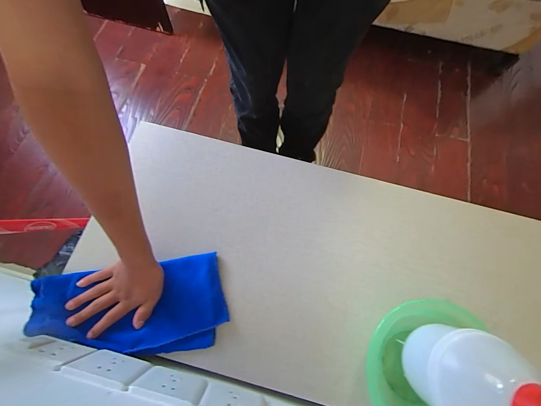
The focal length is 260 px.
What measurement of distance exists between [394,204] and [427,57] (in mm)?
1145

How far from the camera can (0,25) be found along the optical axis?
19.7 centimetres

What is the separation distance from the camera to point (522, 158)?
1.117 m

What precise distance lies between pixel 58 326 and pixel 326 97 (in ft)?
2.194

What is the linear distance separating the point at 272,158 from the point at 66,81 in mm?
342

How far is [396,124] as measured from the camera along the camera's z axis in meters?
1.137

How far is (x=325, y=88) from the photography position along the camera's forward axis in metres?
0.583

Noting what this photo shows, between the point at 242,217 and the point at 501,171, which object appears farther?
the point at 501,171

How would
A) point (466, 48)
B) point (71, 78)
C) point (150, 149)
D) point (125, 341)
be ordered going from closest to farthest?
point (71, 78) → point (125, 341) → point (150, 149) → point (466, 48)

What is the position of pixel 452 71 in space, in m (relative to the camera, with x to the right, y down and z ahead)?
(0.859, -0.620, 1.234)

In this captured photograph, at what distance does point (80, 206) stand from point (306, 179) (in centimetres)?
86.4

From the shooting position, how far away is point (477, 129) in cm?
115.7

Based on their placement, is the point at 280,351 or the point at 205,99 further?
the point at 205,99

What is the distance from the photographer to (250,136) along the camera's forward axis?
0.764 m

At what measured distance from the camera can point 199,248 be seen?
0.464 meters

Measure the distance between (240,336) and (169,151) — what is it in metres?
0.371

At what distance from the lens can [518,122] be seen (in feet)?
4.046

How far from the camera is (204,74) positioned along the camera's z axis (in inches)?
46.41

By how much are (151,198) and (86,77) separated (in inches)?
11.04

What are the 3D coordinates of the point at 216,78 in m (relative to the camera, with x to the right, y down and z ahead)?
(-0.244, -0.560, 1.169)

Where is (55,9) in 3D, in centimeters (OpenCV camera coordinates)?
(-16.7, -15.0, 20.2)

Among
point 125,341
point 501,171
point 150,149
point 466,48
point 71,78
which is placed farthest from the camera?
point 466,48

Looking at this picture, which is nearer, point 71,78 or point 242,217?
point 71,78
